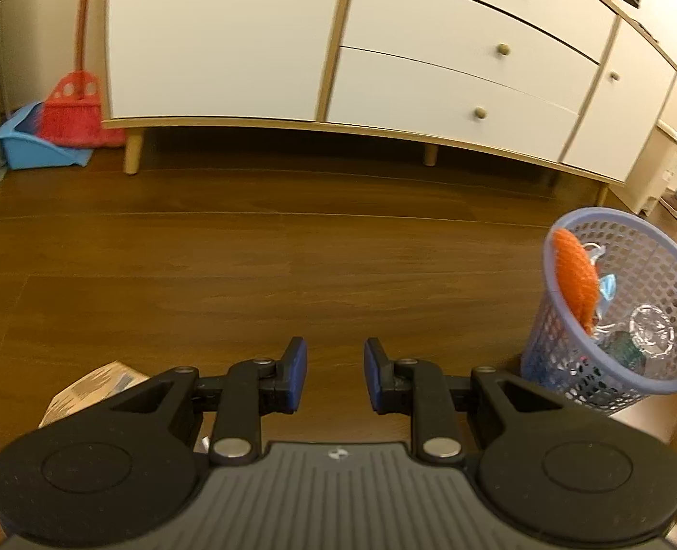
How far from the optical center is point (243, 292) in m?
0.46

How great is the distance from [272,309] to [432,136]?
45.3cm

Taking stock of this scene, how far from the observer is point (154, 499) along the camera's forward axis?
44mm

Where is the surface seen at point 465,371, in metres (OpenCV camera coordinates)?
(0.164, 0.126, 0.433)

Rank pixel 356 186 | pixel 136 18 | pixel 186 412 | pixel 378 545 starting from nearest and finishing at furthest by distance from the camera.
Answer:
1. pixel 378 545
2. pixel 186 412
3. pixel 136 18
4. pixel 356 186

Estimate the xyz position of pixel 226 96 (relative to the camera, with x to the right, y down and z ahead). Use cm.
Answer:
(-18.4, -29.1, 51.4)

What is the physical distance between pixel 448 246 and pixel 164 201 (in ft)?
1.66

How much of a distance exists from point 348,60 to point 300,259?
33.2cm

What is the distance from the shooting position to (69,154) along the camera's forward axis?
1.889ft

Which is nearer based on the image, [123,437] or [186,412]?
[123,437]

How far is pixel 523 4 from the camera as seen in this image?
1.442ft

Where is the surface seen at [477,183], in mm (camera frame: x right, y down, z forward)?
(343, -225, 820)

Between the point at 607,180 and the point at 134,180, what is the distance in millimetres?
1218

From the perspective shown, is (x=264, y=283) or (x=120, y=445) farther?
(x=264, y=283)

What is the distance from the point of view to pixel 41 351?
0.32 m

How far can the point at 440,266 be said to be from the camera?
571 millimetres

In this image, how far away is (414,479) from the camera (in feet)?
0.18

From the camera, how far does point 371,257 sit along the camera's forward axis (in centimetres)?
55.2

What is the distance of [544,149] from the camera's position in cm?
70.1

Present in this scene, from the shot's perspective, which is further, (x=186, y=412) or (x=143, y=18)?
(x=143, y=18)

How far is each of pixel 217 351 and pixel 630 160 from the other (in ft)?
3.82

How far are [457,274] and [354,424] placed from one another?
31.4 centimetres

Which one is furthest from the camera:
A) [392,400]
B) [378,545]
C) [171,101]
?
[171,101]
